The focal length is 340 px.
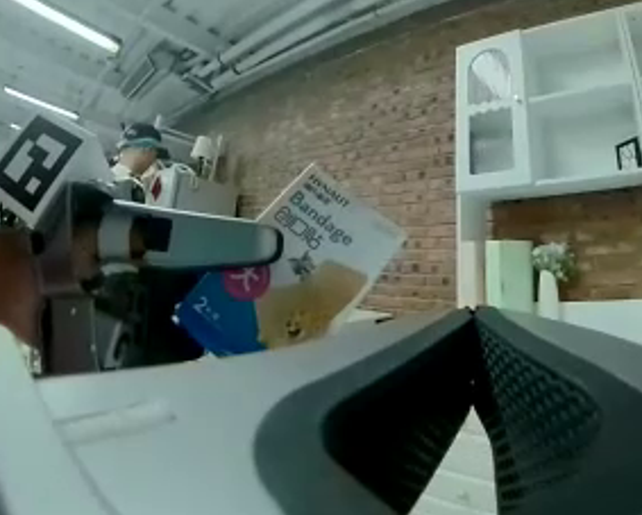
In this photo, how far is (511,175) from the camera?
1021mm

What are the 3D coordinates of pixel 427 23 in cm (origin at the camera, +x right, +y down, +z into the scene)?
(53.3, -137.2, 167.9)

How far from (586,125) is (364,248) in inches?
51.47

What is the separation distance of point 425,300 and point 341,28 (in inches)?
71.27

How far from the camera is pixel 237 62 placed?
285.6 cm

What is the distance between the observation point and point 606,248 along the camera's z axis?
1012 millimetres

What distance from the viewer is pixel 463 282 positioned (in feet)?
3.834

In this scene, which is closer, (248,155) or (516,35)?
(516,35)

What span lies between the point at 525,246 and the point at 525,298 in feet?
0.647

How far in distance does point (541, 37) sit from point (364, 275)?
1.335m

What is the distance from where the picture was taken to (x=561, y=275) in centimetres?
106.6

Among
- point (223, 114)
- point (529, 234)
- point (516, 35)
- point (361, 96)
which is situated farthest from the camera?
point (223, 114)

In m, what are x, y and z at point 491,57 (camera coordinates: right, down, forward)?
(0.614, -0.768, 1.069)

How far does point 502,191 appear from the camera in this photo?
1.127 m

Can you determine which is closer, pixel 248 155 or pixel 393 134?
pixel 393 134

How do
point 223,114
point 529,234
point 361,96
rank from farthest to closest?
point 223,114 > point 361,96 > point 529,234

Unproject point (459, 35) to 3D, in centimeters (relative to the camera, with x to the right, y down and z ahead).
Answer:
(67.0, -119.7, 150.7)

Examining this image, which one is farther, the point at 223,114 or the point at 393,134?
the point at 223,114

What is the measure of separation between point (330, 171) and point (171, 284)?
2.062 meters

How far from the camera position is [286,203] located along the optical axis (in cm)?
24.9

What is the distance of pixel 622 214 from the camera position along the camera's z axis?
954 millimetres

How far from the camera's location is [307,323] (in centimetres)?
24.3

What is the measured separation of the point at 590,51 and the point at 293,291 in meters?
1.515
